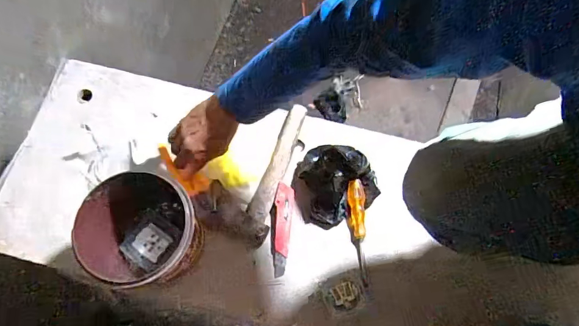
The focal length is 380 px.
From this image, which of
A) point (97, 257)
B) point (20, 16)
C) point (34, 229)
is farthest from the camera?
point (20, 16)

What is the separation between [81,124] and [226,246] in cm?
38.4

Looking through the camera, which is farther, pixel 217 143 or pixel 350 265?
pixel 350 265

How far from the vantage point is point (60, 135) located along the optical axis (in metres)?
0.769

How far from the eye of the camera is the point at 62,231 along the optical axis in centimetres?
70.6

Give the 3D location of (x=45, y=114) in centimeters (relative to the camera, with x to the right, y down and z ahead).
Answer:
(-49.0, -9.7, 79.1)

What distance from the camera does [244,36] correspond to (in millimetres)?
2771

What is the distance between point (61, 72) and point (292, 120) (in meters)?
0.496

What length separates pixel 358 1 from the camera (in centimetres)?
38.7

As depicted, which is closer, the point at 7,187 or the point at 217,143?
the point at 217,143

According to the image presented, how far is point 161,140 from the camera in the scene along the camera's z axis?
74.7cm

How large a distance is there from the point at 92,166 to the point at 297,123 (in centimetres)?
39.7

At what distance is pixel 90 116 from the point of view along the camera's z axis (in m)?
0.782

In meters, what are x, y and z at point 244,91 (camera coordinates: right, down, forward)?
(-0.063, -0.099, 0.540)

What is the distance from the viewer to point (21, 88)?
1150 mm

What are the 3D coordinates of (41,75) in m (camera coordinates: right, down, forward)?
(-0.756, -0.267, 1.200)

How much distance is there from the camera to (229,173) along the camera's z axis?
2.341 feet

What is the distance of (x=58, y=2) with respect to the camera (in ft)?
4.016

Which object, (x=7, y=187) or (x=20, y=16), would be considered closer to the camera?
(x=7, y=187)

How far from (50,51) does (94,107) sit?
56.9cm

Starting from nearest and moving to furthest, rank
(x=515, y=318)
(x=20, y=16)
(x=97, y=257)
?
1. (x=97, y=257)
2. (x=515, y=318)
3. (x=20, y=16)

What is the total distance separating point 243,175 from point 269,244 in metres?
0.135

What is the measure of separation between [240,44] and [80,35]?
5.251 feet
